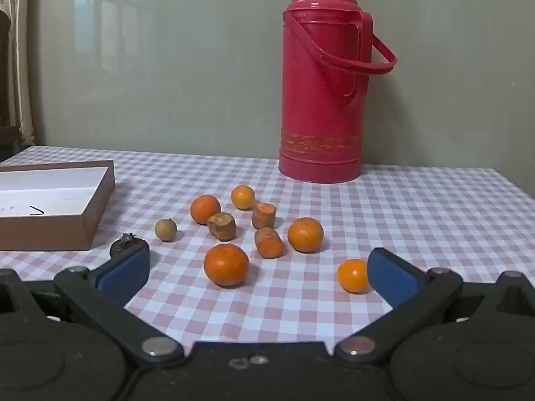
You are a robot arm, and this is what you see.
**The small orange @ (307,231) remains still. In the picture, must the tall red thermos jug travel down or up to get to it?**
down

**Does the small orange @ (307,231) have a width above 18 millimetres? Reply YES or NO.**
YES

